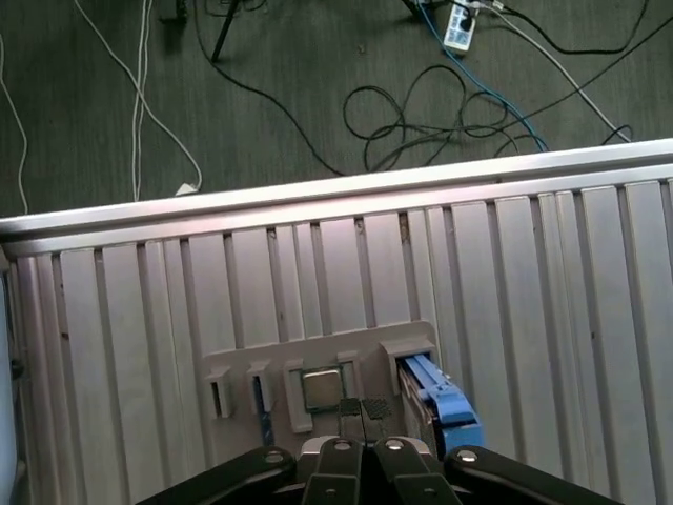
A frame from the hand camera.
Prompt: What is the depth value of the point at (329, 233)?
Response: Maybe 37.8 centimetres.

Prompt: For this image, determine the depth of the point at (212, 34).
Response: It's 123.0 centimetres away.

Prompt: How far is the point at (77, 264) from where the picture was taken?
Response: About 37.9 centimetres.

